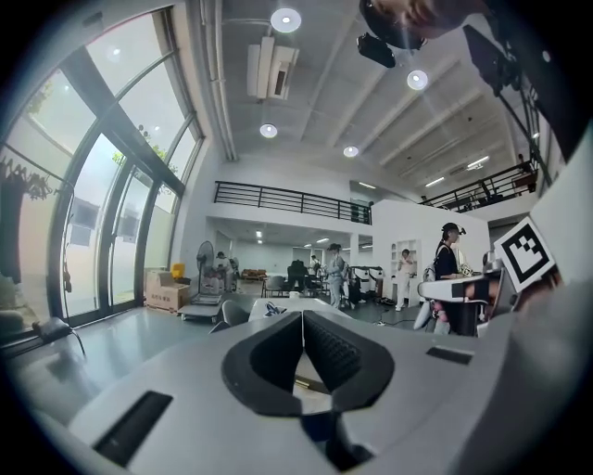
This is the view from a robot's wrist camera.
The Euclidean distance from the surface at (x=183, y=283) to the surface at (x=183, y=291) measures 0.6 meters.
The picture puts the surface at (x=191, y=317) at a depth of 1.8 meters.
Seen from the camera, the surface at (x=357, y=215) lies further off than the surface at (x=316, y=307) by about 4.5 meters.
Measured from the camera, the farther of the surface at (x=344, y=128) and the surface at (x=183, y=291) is the surface at (x=344, y=128).
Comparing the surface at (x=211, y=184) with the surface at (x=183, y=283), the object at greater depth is the surface at (x=211, y=184).
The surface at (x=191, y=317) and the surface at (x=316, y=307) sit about 2.3 meters from each other.
